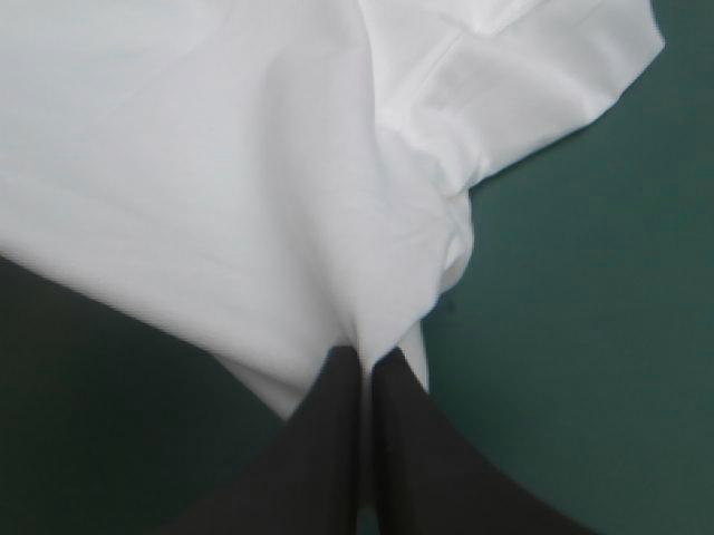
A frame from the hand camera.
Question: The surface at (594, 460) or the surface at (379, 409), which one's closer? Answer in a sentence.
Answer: Of the surface at (379, 409) and the surface at (594, 460), nearest the camera position is the surface at (379, 409).

